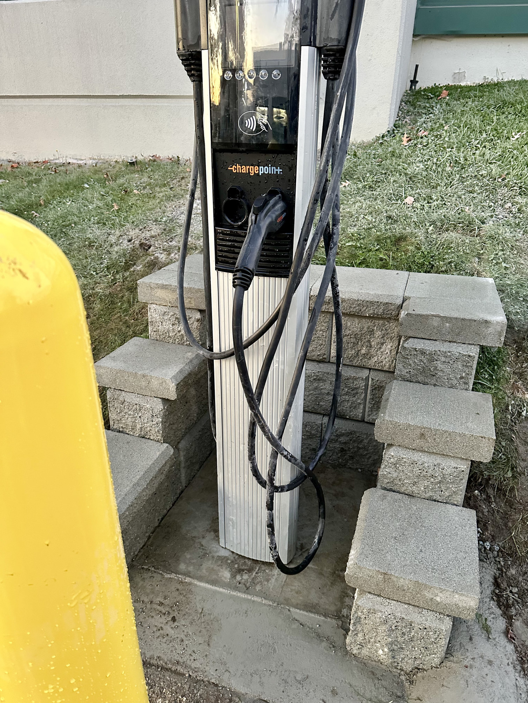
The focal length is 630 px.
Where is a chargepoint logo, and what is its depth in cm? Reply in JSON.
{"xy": [255, 169], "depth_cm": 142.8}
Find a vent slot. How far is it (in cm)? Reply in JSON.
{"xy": [268, 255], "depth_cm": 148.4}
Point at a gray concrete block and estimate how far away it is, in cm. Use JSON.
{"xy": [417, 552], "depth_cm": 154.2}
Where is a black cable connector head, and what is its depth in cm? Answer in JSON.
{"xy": [258, 233], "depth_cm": 137.2}
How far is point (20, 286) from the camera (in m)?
0.786
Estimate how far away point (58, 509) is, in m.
0.869
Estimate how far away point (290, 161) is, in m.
1.395
